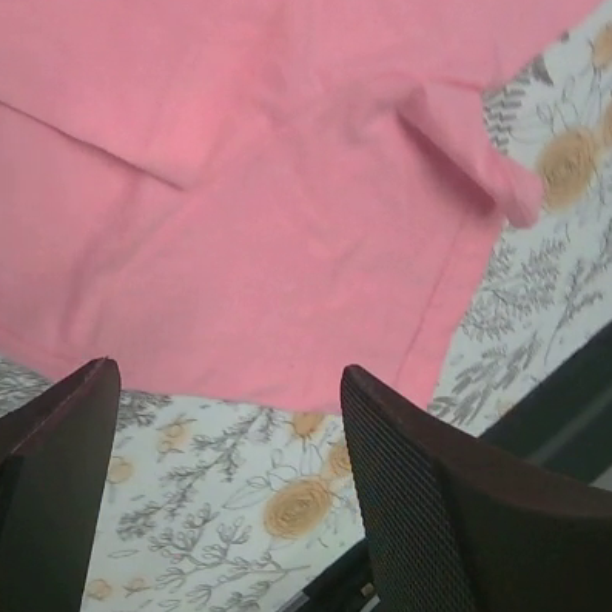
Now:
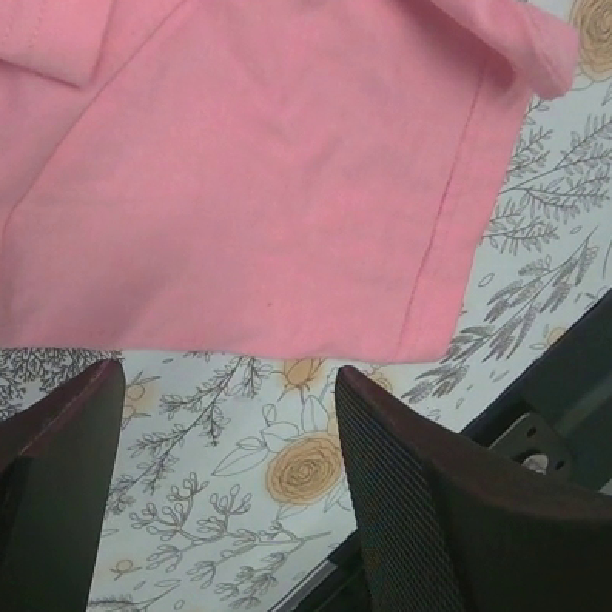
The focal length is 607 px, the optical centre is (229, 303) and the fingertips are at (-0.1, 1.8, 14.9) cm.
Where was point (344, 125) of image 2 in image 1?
[367, 232]
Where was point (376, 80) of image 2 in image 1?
[394, 201]
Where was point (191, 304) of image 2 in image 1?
[232, 361]
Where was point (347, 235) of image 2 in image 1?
[358, 316]
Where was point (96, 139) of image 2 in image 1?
[186, 228]
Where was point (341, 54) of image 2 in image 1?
[372, 181]
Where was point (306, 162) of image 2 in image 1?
[334, 258]
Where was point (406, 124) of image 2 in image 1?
[411, 234]
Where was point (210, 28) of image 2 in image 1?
[282, 153]
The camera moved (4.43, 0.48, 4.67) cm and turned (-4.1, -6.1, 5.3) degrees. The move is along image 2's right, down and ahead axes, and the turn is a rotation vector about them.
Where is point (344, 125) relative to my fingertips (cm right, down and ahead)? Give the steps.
Match in image 1: (367, 232)
Lens distortion: small
Corrected for the turn = (367, 232) rotated by (4.1, 6.1, -5.3) degrees = (429, 169)
Shift in x = 429 − 344 = 85 px
Pixels from centre = 429 − 229 = 200 px
Depth = (focal length × move right − pixels from centre × move ahead) / shift = (607 × 4.43 − 200 × 4.67) / 85 = (2689.01 − 934) / 85 = 1755.01 / 85 = 20.6 cm
Right of the camera = (x − centre x) × depth / focal length = (344 − 229) × 20.6 / 607 = 3.9 cm
Down from the camera = (y − centre y) × depth / focal length = (125 − 303) × 20.6 / 607 = -6.0 cm
From the fingertips = (right, down, depth) − fingertips = (3.9, -6.0, 20.6) − (-0.1, 1.8, 14.9) = (4.0, -7.8, 5.7) cm
If I closed now, would that point be between the fingertips? no
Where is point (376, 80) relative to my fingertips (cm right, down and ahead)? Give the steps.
Match in image 1: (394, 201)
Lens distortion: small
Corrected for the turn = (394, 201) rotated by (4.1, 6.1, -5.3) degrees = (456, 133)
Shift in x = 456 − 376 = 80 px
Pixels from centre = 456 − 229 = 227 px
Depth = (focal length × move right − pixels from centre × move ahead) / shift = (607 × 4.43 − 227 × 4.67) / 80 = (2689.01 − 1060.09) / 80 = 1628.92 / 80 = 20.4 cm
Right of the camera = (x − centre x) × depth / focal length = (376 − 229) × 20.4 / 607 = 4.9 cm
Down from the camera = (y − centre y) × depth / focal length = (80 − 303) × 20.4 / 607 = -7.5 cm
From the fingertips = (right, down, depth) − fingertips = (4.9, -7.5, 20.4) − (-0.1, 1.8, 14.9) = (5.0, -9.3, 5.5) cm
If I closed now, would that point be between the fingertips? no
